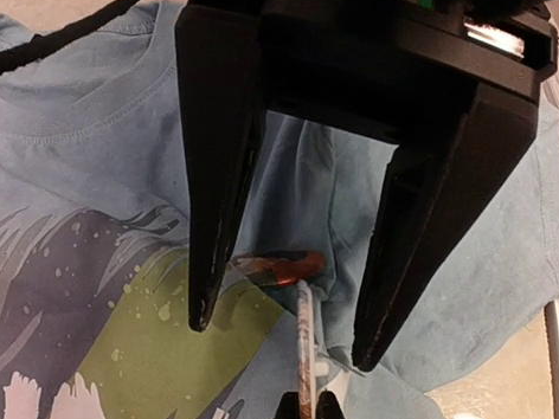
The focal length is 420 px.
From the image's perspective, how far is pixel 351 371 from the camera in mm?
157

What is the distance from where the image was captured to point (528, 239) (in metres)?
0.189

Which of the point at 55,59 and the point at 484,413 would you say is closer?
the point at 484,413

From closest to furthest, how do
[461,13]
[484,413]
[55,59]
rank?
[461,13] → [484,413] → [55,59]

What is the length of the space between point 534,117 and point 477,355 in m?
0.125

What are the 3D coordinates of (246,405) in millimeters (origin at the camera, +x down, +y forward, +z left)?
(76, 151, 13)

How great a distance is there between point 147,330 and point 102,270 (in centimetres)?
3.4

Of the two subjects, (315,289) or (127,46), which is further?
(127,46)

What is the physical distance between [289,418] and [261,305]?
8.6 centimetres

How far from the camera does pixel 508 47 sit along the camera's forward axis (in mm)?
89

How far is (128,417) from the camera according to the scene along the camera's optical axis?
0.149 meters

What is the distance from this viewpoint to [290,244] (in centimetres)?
17.4

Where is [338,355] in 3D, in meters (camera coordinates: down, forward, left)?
(0.059, 0.160, -0.023)

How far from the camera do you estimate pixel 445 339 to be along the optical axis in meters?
0.169

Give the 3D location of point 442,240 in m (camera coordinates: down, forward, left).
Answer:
(0.007, 0.089, -0.037)

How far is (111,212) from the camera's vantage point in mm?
184

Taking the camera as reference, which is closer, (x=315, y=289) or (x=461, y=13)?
(x=461, y=13)

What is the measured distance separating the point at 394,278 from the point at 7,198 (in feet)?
0.629

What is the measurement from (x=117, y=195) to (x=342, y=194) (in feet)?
0.343

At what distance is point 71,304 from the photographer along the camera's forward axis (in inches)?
6.54

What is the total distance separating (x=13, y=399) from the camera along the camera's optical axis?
14.7 centimetres

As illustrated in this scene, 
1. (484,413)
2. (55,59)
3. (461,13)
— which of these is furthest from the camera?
(55,59)

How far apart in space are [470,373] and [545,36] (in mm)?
142
